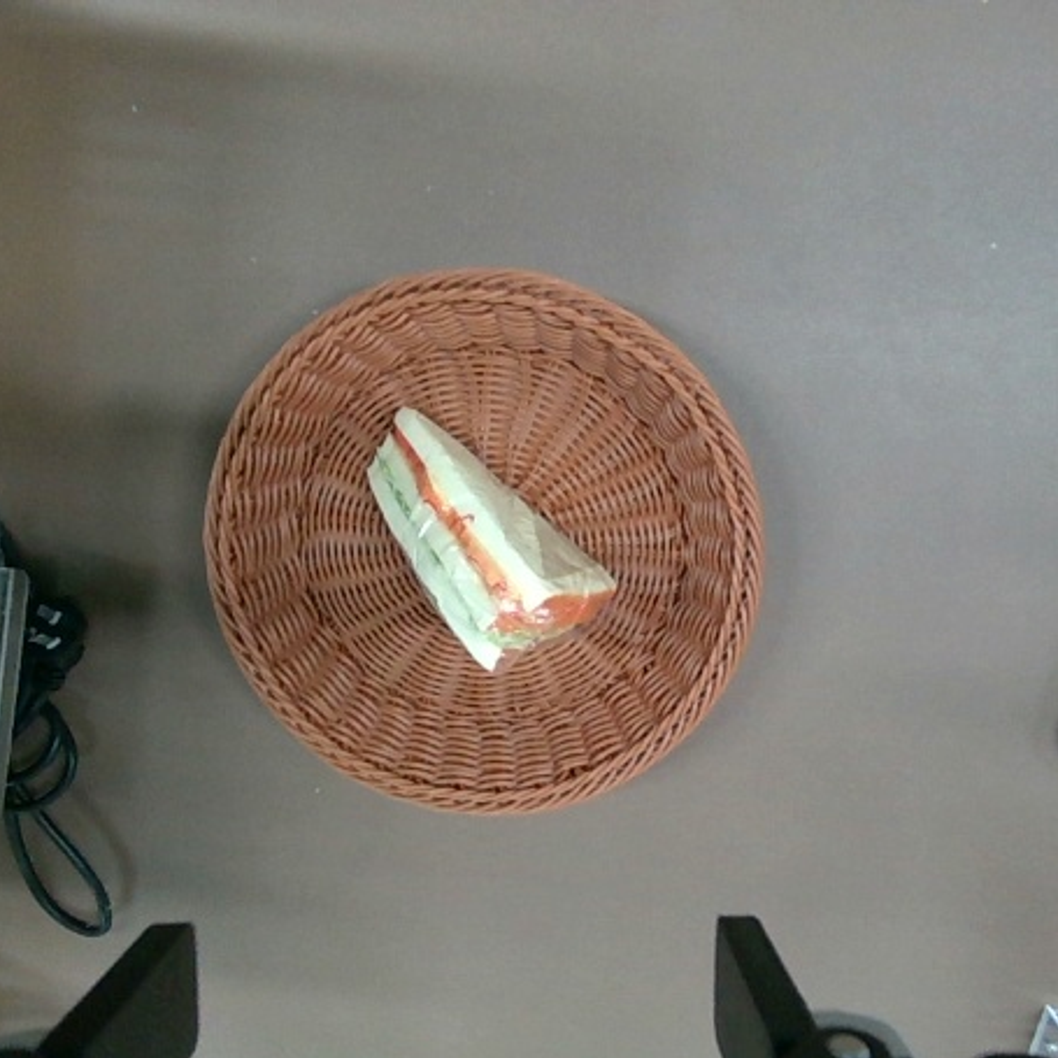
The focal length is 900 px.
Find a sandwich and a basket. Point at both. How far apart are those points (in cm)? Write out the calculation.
Sandwich: at (482, 547), depth ~ 42.1 cm
Basket: at (301, 675), depth ~ 50.8 cm
Offset across the image ~ 13.2 cm
Depth offset = 50.8 - 42.1 = 8.7 cm
Distance = sqrt(offset across the image**2 + depth offset**2) = sqrt(13.2**2 + 8.7**2) = 15.8 cm
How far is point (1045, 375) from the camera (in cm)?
50.2
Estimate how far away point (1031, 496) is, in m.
0.519
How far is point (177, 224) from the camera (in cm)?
48.6
